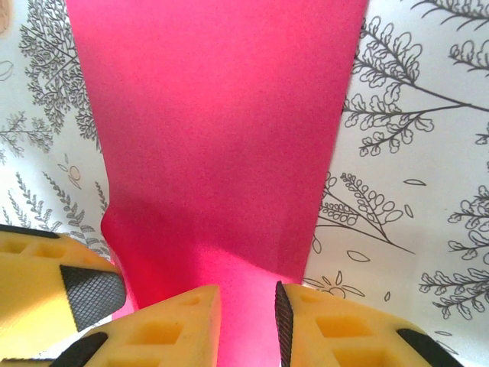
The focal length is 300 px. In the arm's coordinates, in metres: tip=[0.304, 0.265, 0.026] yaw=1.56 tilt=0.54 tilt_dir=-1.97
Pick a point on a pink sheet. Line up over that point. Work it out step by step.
Pink sheet: at (216, 95)
Where the gripper would land: (270, 274)
Error right in the picture ≈ -0.018 m
Error up in the picture ≈ 0.061 m
Picture right, in the arm's axes = (cos(yaw), sin(yaw)) = (cos(1.56), sin(1.56)) = (0.011, 1.000)
Picture up, in the arm's axes = (-sin(yaw), cos(yaw)) = (-1.000, 0.011)
Move = error right × picture right + error up × picture up = -0.018 × (0.011, 1.000) + 0.061 × (-1.000, 0.011) = (-0.061, -0.017) m
Goal = tip + move = (0.304, 0.265) + (-0.061, -0.017) = (0.243, 0.248) m
Length of the move = √((-0.061)² + (-0.017)²) = 0.063 m
Lined up before the move (within 0.02 m)? 0.063 ≥ 0.02, so no
